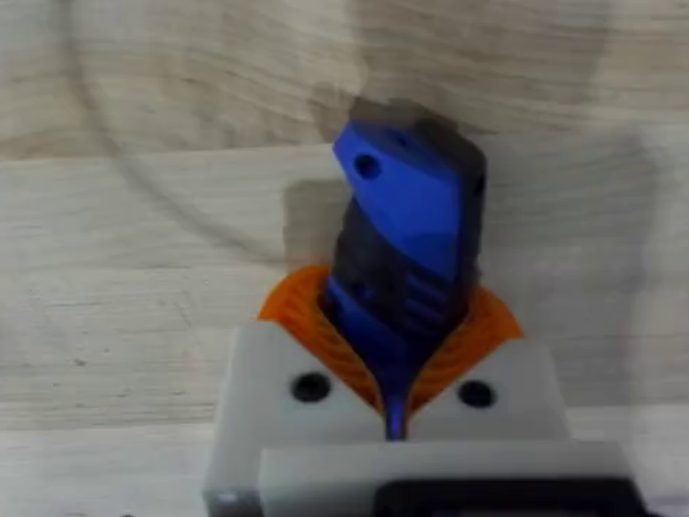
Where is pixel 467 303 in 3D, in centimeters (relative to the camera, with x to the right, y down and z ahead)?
(4.1, 1.5, 17.4)

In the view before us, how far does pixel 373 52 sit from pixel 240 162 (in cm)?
5.7

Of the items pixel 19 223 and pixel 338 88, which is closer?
pixel 338 88

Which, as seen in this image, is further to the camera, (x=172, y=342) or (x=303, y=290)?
(x=172, y=342)

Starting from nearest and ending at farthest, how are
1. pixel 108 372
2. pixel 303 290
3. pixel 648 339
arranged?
pixel 303 290, pixel 648 339, pixel 108 372

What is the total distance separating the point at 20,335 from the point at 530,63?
0.220 metres

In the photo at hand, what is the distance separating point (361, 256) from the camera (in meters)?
0.173

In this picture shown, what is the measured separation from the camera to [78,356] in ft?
0.760

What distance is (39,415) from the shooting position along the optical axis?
0.837 ft

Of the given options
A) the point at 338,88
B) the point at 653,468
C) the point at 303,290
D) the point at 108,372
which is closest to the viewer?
the point at 338,88

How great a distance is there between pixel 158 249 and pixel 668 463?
264 mm

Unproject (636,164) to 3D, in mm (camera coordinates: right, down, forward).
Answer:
(97, -31, 168)

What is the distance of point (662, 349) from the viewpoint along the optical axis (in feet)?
0.704

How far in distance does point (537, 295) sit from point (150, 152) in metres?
0.149

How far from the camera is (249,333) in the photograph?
167mm

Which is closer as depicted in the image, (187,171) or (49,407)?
(187,171)

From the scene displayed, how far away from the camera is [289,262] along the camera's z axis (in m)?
0.198

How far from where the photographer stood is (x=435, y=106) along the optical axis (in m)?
0.161

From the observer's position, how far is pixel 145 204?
0.187 metres

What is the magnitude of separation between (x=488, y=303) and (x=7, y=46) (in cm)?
16.5

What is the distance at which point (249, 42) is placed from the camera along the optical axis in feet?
0.504

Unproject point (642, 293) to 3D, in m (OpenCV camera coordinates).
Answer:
(0.117, 0.014, 0.199)

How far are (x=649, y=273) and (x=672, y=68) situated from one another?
0.256 ft
